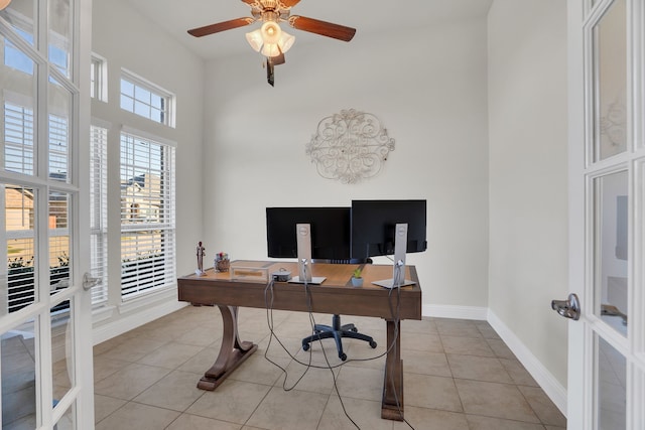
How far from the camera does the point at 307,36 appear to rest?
3564 mm

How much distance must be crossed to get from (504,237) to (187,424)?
2.88 m

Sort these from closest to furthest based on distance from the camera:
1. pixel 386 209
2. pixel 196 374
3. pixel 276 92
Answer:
pixel 386 209 < pixel 196 374 < pixel 276 92

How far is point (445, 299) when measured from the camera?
333cm

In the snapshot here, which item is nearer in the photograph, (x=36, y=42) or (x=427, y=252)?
(x=36, y=42)

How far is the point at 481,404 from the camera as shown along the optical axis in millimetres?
1806

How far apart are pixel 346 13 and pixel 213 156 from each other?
2435mm

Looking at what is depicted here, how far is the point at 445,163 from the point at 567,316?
2.69 metres

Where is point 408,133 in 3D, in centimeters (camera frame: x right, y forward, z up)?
(101, 340, 96)

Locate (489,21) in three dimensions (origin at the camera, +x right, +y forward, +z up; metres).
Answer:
(1.79, 3.10, 2.07)

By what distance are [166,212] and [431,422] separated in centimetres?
338

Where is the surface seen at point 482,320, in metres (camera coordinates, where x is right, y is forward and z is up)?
(1.76, 3.19, -1.16)

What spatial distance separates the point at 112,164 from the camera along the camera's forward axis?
2818 mm

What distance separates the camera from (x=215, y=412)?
175 centimetres

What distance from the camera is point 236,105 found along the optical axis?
399 cm

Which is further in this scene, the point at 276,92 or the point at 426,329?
the point at 276,92

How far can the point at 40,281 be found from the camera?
75 centimetres

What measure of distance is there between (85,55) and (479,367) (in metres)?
2.97

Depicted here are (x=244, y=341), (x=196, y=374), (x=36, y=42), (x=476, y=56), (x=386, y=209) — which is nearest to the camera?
(x=36, y=42)

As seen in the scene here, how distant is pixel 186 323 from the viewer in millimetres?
3211

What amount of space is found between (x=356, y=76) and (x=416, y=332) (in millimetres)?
3013

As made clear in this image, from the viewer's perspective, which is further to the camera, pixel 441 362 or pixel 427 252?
pixel 427 252

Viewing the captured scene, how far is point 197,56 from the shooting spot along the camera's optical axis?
3.96 m
